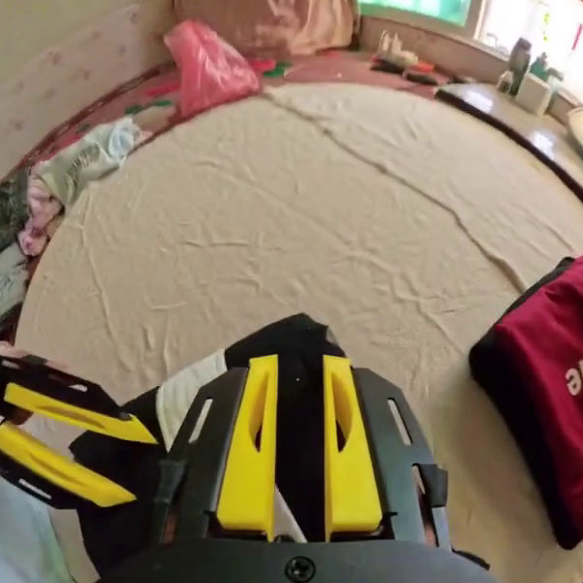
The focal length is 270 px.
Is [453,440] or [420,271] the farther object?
[420,271]

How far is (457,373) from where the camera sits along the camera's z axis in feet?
0.89

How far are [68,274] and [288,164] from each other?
446 millimetres

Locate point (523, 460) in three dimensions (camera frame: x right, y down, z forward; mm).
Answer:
(287, 182, 206)

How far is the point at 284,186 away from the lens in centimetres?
44.4

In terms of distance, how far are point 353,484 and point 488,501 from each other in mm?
305

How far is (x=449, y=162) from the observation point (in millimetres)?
475

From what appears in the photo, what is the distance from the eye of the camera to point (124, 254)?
1.342 feet

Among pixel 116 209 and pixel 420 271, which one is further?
pixel 116 209

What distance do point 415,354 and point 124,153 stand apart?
77.5 centimetres

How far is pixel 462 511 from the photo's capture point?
19.0cm

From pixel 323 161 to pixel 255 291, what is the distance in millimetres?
289

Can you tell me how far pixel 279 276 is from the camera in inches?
13.90

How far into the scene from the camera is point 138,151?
0.59 metres

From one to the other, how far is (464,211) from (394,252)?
0.18 metres

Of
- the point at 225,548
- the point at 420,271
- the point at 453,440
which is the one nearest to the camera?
the point at 225,548

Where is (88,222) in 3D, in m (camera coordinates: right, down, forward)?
(-0.415, -0.168, 0.475)

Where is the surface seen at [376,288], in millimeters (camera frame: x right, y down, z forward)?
(107, -7, 334)

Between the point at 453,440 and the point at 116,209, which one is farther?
the point at 116,209

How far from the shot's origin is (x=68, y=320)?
0.36 m

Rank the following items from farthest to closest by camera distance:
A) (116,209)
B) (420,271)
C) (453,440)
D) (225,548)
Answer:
1. (116,209)
2. (420,271)
3. (453,440)
4. (225,548)

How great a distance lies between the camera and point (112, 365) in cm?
31.1

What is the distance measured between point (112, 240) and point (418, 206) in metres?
0.52
